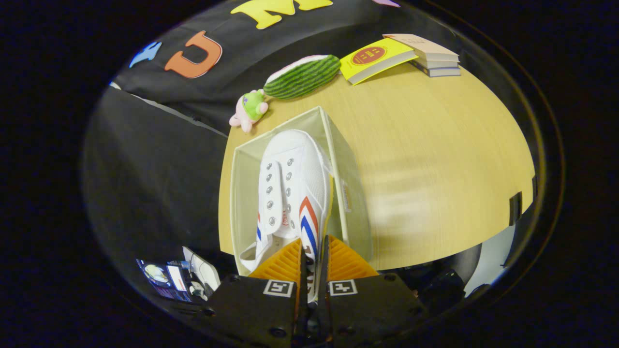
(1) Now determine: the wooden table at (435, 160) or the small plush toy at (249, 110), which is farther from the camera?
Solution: That would be the small plush toy.
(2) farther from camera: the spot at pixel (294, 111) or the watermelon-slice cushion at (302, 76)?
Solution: That's the spot at pixel (294, 111).
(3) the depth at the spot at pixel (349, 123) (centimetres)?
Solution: 38.9 cm or so.
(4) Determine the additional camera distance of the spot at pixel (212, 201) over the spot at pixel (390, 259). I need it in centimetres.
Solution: About 67.3 cm further away.
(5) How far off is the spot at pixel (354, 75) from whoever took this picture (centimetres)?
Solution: It's about 37.4 cm away.
